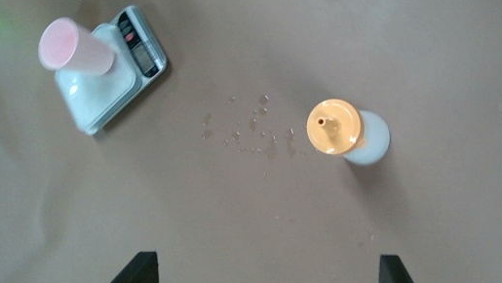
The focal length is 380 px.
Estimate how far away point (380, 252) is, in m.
0.49
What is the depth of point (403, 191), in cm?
48.5
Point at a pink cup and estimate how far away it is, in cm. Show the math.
Pixel: (67, 45)
Edges: (74, 69), (79, 25)
Apparent size = sqrt((79 - 74)^2 + (69 - 25)^2) = 44 px
True size: about 6.6 cm
Depth = focal length * true size / apparent size = 380 * 6.6 / 44 = 57.0 cm
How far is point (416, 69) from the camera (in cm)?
49.6
